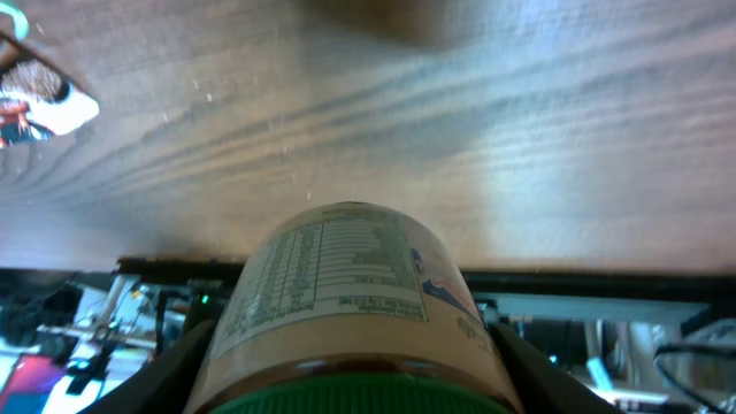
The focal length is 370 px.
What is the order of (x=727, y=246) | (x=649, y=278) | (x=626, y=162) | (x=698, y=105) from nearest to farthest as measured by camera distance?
(x=698, y=105), (x=626, y=162), (x=727, y=246), (x=649, y=278)

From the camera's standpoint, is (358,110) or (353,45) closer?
(353,45)

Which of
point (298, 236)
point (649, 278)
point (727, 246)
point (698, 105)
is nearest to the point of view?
point (298, 236)

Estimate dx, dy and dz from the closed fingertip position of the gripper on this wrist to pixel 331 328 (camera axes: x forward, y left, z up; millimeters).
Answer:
(-29, 6, 13)

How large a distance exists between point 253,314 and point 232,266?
0.315m

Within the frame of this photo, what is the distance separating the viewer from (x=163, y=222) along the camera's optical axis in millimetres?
296

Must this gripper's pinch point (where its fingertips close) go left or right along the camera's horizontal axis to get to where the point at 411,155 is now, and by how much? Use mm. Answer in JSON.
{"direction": "right", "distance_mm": 21}

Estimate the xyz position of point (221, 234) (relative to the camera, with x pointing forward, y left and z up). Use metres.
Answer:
(0.299, 0.115, -0.023)

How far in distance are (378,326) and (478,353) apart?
21 mm

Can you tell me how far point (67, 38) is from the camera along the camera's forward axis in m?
0.136

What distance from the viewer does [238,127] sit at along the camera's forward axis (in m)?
0.168

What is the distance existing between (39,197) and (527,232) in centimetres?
35.9

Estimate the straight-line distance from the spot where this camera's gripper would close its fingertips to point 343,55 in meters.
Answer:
0.089

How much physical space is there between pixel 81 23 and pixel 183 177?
10.5 cm

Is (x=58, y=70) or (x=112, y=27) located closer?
(x=112, y=27)

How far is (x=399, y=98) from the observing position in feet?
0.447

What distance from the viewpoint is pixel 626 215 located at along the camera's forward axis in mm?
180

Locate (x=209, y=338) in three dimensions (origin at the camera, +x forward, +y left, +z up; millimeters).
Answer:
(83, 34, -30)

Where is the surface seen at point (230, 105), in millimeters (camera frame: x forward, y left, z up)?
(155, 56, 42)

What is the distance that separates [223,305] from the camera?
0.379 m

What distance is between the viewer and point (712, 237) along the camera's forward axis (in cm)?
18.6

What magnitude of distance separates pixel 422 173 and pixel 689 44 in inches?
4.01

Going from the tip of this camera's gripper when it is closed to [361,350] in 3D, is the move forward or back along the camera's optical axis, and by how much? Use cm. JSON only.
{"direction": "back", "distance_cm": 3.3}

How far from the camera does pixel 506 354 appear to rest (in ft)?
0.256

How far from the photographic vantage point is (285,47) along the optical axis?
0.408 ft

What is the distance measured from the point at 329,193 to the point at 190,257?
0.760 feet

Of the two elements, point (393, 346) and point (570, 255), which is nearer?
point (393, 346)
